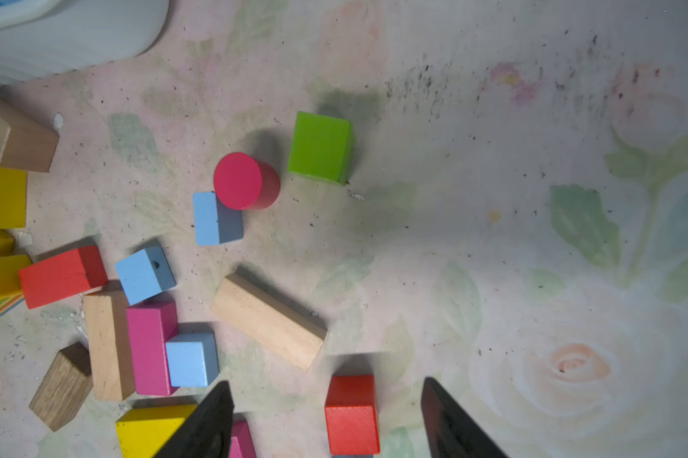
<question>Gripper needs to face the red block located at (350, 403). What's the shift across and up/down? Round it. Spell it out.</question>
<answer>Two centimetres right / six centimetres down.</answer>
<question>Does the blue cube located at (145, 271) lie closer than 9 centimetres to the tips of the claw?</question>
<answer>No.</answer>
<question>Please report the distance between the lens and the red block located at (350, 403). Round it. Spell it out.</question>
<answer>Sixteen centimetres.</answer>
